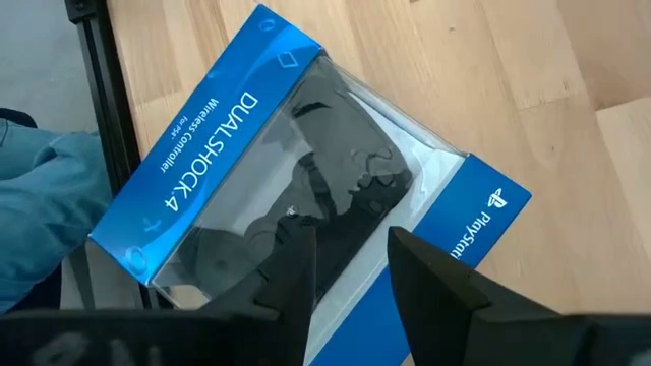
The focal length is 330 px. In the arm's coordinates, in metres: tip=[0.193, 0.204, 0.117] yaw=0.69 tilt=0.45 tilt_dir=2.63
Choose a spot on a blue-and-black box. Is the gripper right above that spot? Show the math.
Blue-and-black box: pixel (219, 132)
Going straight down, the gripper lands at: (368, 222)
Error right in the picture: about -0.083 m
Error up in the picture: about 0.052 m
Picture right, in the arm's axes = (cos(yaw), sin(yaw)) = (cos(0.69), sin(0.69)) = (0.771, 0.637)
Picture up, in the arm's axes = (-sin(yaw), cos(yaw)) = (-0.637, 0.771)
Move = error right * picture right + error up * picture up = -0.083 * (0.771, 0.637) + 0.052 * (-0.637, 0.771) = (-0.097, -0.013) m
Target = tip + move = (0.193, 0.204) + (-0.097, -0.013) = (0.096, 0.191) m
Length of the move = sqrt((-0.097)^2 + (-0.013)^2) = 0.098 m
Lined up (within 0.02 m)? 0.098 >= 0.02, so no
